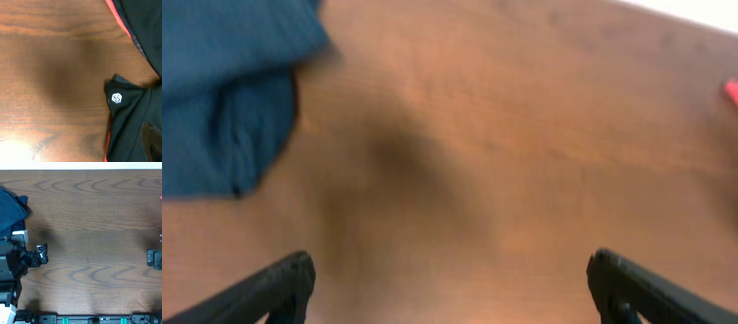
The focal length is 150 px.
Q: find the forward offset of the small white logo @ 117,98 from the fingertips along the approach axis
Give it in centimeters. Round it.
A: About 16 cm.
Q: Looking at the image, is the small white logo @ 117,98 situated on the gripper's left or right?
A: right
